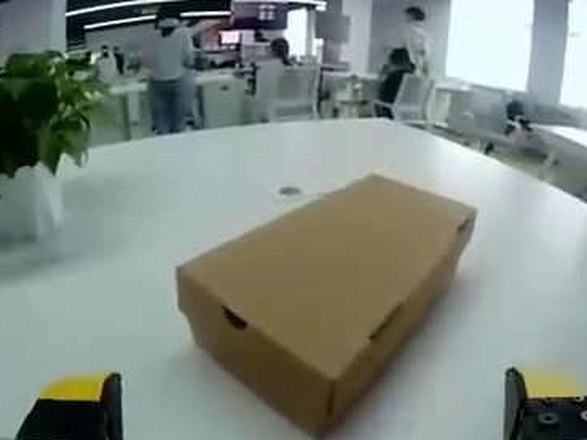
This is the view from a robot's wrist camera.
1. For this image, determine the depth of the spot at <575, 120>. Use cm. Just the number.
315.0
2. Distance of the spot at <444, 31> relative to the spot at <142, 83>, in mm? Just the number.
5081
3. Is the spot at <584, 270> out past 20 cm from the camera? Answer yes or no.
Yes
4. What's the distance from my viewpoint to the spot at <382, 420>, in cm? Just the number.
23.0
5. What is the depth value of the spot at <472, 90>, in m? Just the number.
3.264
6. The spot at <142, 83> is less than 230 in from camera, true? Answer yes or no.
Yes
